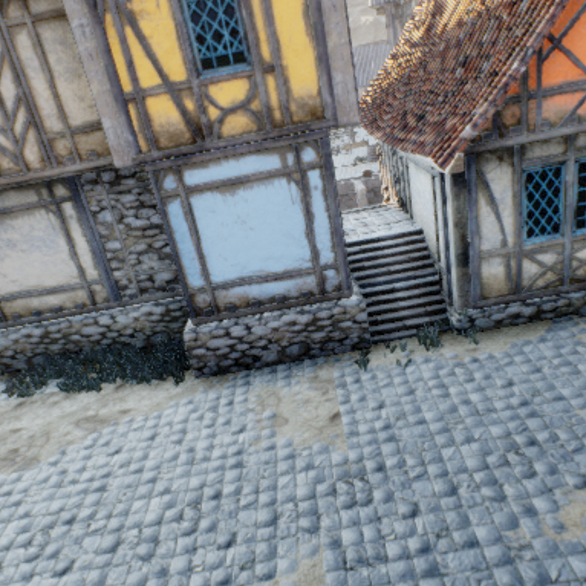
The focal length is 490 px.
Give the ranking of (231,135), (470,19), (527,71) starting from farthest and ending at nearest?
(470,19), (231,135), (527,71)

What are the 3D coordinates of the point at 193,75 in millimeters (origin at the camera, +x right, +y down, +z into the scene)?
(-1526, -3344, 7462)

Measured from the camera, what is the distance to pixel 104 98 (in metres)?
7.61

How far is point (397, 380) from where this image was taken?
812cm

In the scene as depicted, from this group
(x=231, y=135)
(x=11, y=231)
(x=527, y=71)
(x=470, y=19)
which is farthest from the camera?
(x=11, y=231)

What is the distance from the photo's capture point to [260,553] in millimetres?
5668

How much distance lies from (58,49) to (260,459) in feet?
24.2

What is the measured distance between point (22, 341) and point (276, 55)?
26.3 feet

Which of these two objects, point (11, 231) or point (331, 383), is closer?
point (331, 383)

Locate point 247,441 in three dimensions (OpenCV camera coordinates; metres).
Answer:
(-0.69, 2.23, 7.45)

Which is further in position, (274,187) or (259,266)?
(259,266)

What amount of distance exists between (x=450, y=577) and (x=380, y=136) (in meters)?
8.11

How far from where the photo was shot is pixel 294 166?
26.3ft

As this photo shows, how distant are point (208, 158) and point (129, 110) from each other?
1.42 m

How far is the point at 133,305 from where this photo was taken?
10.6m

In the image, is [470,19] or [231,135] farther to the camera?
[470,19]

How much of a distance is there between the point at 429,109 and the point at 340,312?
401cm

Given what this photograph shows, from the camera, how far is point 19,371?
36.1 ft

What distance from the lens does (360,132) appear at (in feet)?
122

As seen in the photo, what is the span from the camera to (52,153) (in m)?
8.74

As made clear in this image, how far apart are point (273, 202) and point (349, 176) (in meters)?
15.8

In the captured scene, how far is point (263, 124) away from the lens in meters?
7.82

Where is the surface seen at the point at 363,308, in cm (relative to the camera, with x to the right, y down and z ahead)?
(127, 27, 882)
